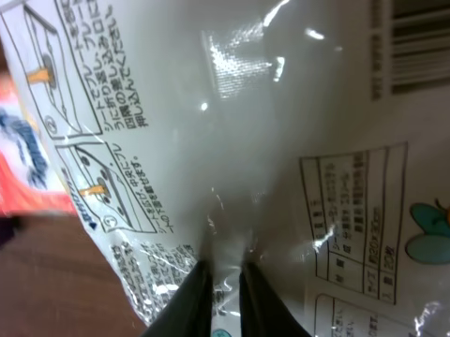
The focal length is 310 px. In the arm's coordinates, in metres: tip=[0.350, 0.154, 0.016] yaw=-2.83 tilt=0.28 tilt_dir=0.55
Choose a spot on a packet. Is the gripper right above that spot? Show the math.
Packet: at (287, 134)
Spot straight below the gripper: (232, 257)
Offset right in the picture ≈ 0.013 m
Offset up in the picture ≈ 0.042 m
Picture right, in the arm's axes = (cos(yaw), sin(yaw)) = (cos(-2.83), sin(-2.83)) = (-0.952, -0.307)
Picture up, in the arm's axes = (-sin(yaw), cos(yaw)) = (0.307, -0.952)
Move = offset right * picture right + offset up * picture up = 0.013 * (-0.952, -0.307) + 0.042 * (0.307, -0.952) = (0.001, -0.044) m
Target = tip + move = (0.350, 0.154) + (0.001, -0.044) = (0.351, 0.110) m
Distance to move = sqrt(0.001^2 + (-0.044)^2) = 0.044 m
Lined up (within 0.02 m)? 0.044 >= 0.02, so no
